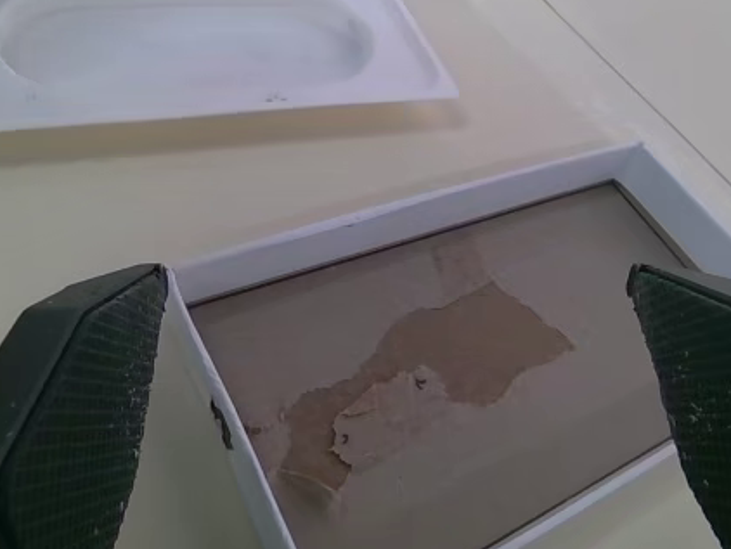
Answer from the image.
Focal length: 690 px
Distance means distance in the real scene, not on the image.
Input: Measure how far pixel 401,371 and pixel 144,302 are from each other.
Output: ~11.5 centimeters.
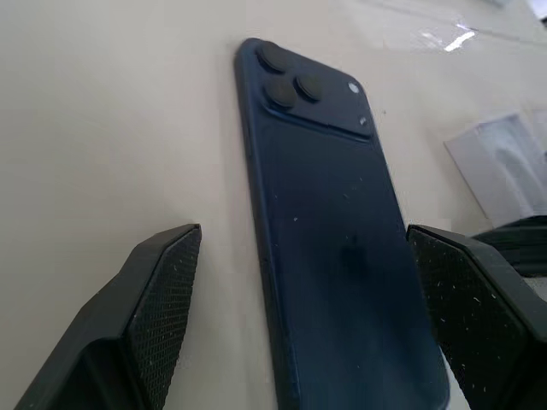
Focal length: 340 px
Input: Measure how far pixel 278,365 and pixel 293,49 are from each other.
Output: ~15.4 centimeters.
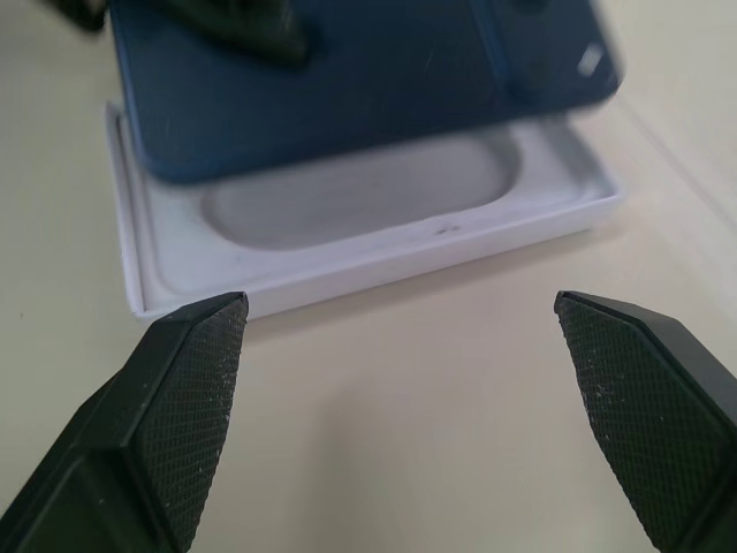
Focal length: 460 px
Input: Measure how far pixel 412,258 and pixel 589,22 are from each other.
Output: ~10.2 centimeters.
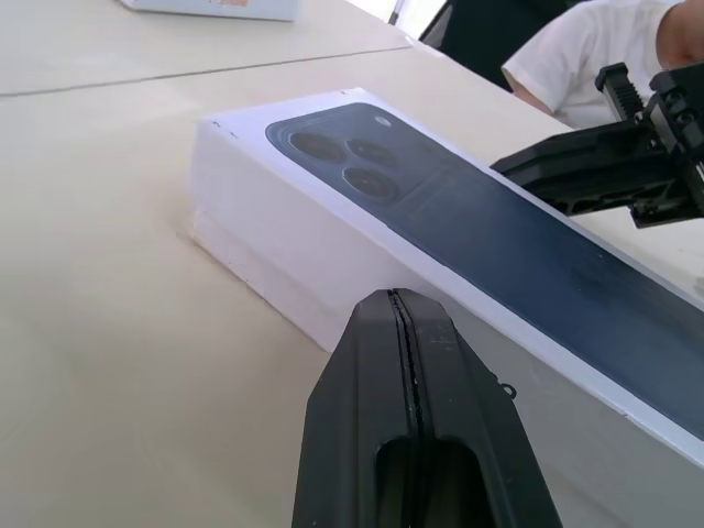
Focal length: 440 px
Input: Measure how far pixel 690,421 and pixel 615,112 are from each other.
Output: ~14.7 centimeters.
